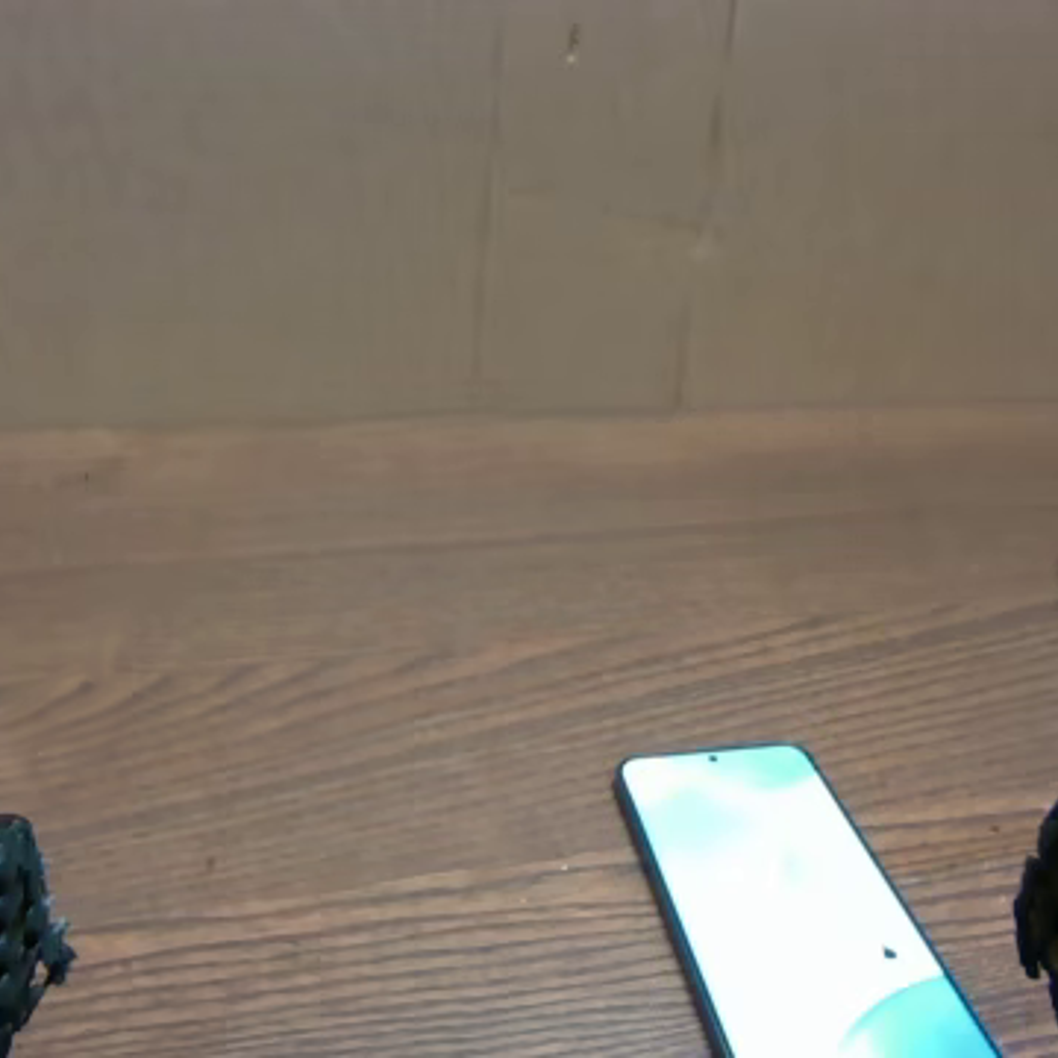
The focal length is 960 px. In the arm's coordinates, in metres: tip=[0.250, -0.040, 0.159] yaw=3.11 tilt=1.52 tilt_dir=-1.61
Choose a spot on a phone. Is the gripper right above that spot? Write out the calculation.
Phone: pixel (818, 974)
Where the gripper would land: below the picture
Error right in the picture ≈ 0.105 m
Error up in the picture ≈ 0.113 m
Picture right, in the arm's axes = (cos(yaw), sin(yaw)) = (cos(3.11), sin(3.11)) = (-1.000, 0.032)
Picture up, in the arm's axes = (-sin(yaw), cos(yaw)) = (-0.032, -1.000)
Move = error right × picture right + error up × picture up = 0.105 × (-1.000, 0.032) + 0.113 × (-0.032, -1.000) = (-0.109, -0.110) m
Target = tip + move = (0.250, -0.040) + (-0.109, -0.110) = (0.141, -0.150) m
Length of the move = √((-0.109)² + (-0.110)²) = 0.155 m
Lined up (within 0.02 m)? 0.155 ≥ 0.02, so no
